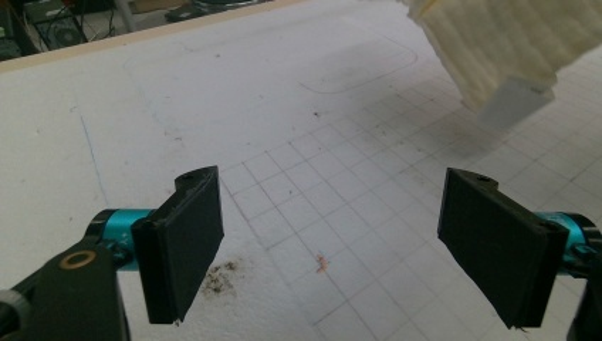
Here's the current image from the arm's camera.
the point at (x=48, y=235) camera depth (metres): 0.184
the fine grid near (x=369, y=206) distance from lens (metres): 0.197
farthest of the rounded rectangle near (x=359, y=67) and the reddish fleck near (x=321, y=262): rounded rectangle
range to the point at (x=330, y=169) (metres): 0.220
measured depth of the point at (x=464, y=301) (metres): 0.156
